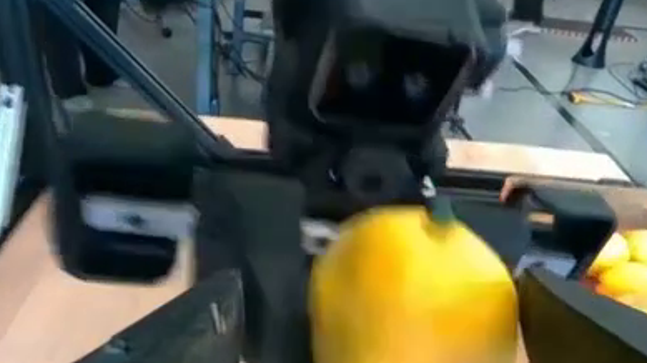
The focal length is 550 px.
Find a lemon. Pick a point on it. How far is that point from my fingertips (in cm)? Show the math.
Where the fingertips would meet: at (379, 302), depth ≈ 10.9 cm
Lemon: at (413, 343), depth ≈ 9.7 cm
Ahead = object depth − fingertip depth = 9.7 − 10.9 = -1.2 cm
Right of the fingertips ≈ 0.5 cm
Down from the fingertips ≈ 0.5 cm
Distance = √(ahead² + right² + down²) = √((-1.2)² + 0.5² + 0.5²) = 1.4 cm
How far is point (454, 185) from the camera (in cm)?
67.5
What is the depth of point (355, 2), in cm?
14.6
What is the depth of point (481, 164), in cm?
72.4
